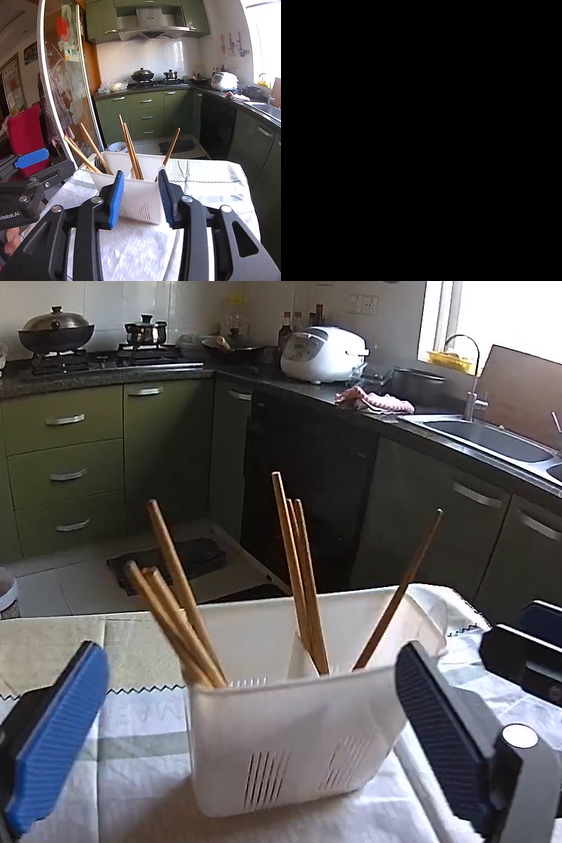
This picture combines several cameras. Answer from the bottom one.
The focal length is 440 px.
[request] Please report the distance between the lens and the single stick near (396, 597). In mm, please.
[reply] 257 mm.
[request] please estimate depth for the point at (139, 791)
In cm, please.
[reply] 28.2 cm.
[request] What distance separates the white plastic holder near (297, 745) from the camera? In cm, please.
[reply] 23.2 cm.
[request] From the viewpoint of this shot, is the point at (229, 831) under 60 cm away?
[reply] Yes.
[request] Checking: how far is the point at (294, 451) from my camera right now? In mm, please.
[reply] 1387 mm.
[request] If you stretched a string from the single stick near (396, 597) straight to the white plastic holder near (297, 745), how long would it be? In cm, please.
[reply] 10.5 cm.
